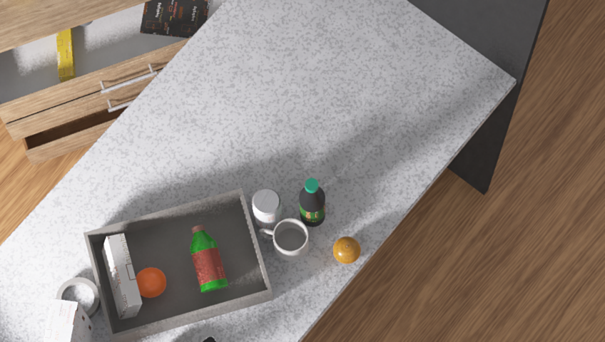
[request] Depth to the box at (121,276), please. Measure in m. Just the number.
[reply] 3.35
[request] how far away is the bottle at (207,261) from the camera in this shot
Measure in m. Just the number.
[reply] 3.37
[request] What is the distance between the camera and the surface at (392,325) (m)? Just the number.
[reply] 4.32
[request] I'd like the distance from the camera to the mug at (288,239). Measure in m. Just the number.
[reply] 3.47
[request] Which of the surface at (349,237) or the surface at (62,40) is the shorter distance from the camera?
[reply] surface at (349,237)
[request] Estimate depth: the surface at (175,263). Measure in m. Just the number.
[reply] 3.46
